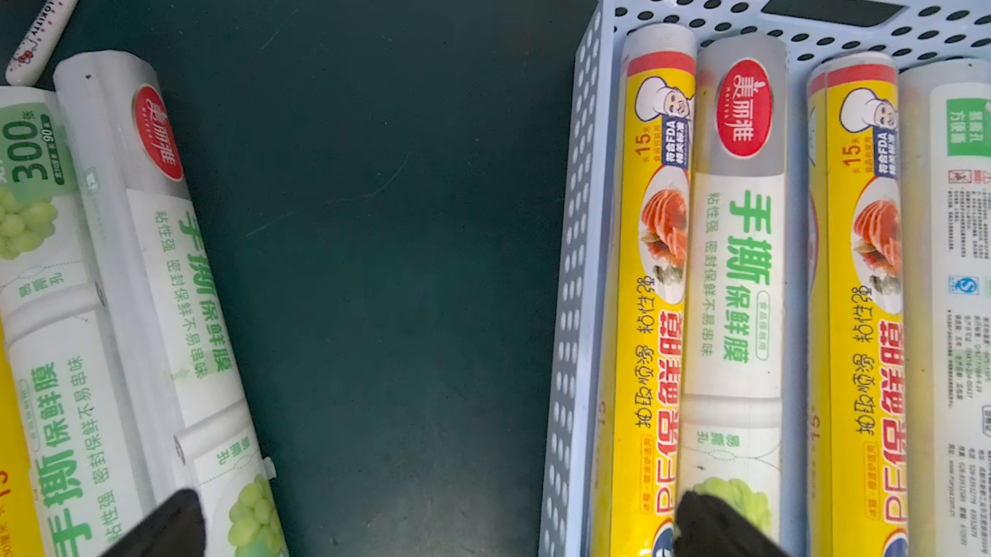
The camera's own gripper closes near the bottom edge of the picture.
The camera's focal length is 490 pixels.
Report fingertip-to-basket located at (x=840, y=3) range. Use mm. Leave out the unit.
310

